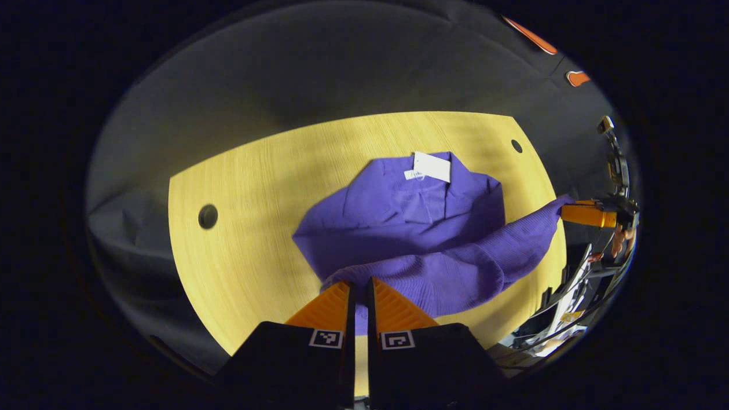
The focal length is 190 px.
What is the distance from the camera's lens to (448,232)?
0.33 metres

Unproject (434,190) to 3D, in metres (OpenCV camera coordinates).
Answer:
(0.140, -0.034, 0.352)

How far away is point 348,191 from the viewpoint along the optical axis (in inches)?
12.76

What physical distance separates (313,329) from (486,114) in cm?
69.6

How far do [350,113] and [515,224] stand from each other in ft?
1.24

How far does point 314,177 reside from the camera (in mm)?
338

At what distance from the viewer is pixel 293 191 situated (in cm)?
32.8

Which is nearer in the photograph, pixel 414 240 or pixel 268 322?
pixel 268 322

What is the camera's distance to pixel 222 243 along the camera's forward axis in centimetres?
28.8

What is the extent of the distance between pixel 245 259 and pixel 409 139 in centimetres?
44.2

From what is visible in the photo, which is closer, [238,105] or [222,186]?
[238,105]

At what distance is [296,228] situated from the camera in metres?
0.31

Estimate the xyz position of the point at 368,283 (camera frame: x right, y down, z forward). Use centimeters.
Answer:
(0.3, 7.3, 14.0)

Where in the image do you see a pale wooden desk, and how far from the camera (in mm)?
[253, 186], 321 mm

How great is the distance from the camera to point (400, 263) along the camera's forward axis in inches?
6.58

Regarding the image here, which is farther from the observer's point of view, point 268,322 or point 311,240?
point 311,240

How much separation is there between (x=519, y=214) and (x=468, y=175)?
21.3 centimetres

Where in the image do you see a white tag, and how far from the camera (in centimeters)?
(432, 167), 35.7 centimeters

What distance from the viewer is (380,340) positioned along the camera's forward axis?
6.5cm
